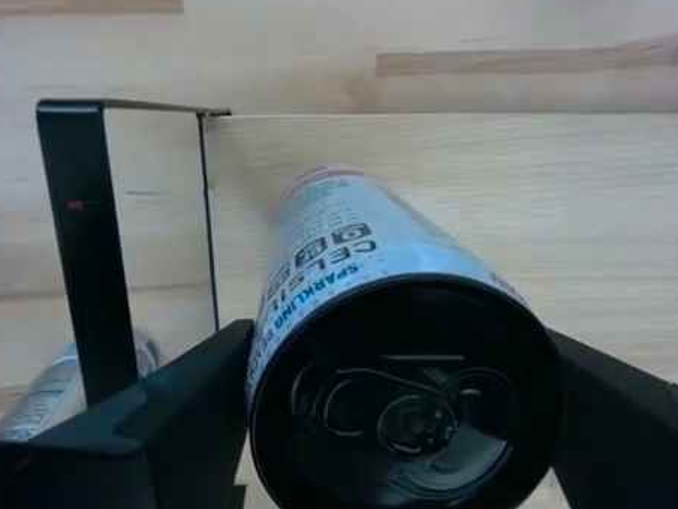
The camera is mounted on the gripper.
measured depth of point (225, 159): 21.7 centimetres
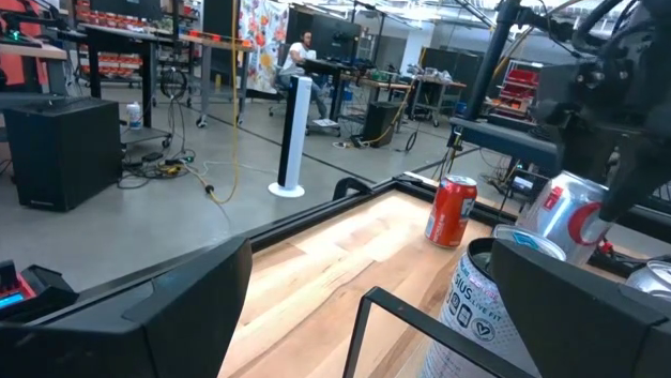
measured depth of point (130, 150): 274.7 centimetres
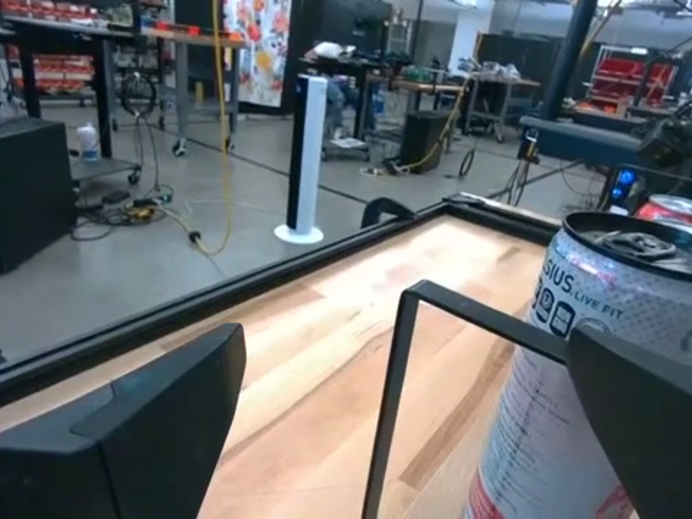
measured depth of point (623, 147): 96.9 centimetres
